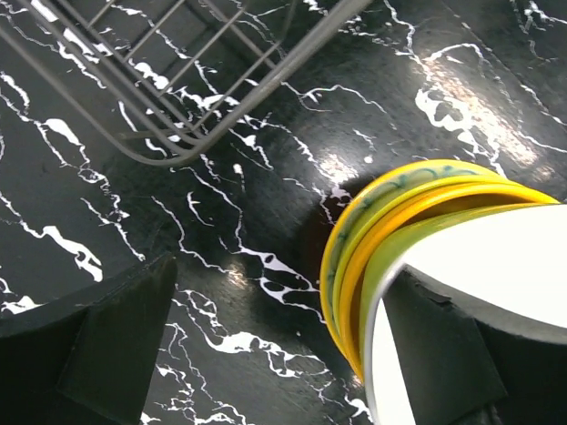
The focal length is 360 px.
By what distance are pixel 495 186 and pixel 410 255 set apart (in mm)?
50

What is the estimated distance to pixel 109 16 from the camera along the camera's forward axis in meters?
0.237

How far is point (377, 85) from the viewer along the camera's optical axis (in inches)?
9.57

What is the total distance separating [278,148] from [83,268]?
0.520ft

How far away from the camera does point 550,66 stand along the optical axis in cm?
24.6

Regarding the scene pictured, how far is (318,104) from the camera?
243 millimetres

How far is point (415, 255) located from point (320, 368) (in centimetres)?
16.0

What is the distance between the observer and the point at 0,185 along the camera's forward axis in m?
0.239

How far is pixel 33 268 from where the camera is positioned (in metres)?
0.242

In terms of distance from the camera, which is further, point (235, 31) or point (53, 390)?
point (235, 31)

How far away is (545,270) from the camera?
12.0 centimetres

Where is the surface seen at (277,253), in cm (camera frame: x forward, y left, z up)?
(24.6, 0.4, -2.8)

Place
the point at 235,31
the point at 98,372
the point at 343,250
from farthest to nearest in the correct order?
1. the point at 235,31
2. the point at 343,250
3. the point at 98,372

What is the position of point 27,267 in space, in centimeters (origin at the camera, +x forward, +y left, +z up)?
(24.2, 17.7, -3.8)

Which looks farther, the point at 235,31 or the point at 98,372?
the point at 235,31

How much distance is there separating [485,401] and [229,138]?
21.1 centimetres

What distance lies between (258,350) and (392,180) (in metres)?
0.155

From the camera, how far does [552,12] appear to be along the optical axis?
244 millimetres

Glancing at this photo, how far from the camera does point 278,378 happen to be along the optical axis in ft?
0.820

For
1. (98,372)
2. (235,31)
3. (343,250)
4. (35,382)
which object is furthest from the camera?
(235,31)

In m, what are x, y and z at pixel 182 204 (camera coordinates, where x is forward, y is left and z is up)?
(0.243, 0.069, 0.006)

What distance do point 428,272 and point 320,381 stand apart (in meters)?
0.163

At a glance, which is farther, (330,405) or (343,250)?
(330,405)
